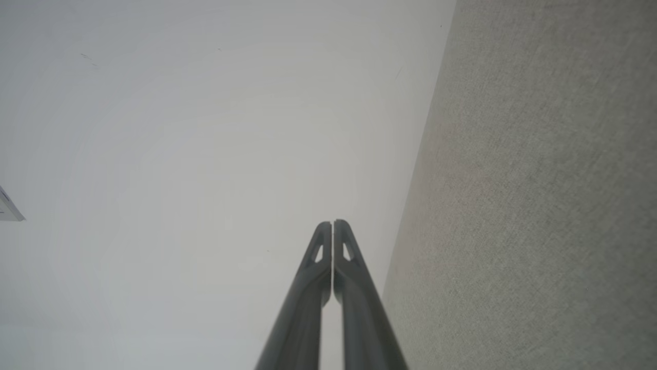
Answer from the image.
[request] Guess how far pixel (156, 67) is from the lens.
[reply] Roughly 461 mm from the viewpoint.
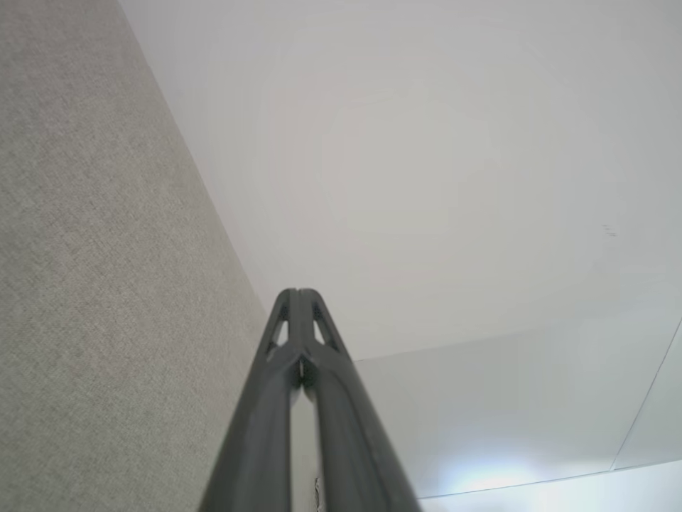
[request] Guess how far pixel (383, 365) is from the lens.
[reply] Roughly 896 mm from the viewpoint.
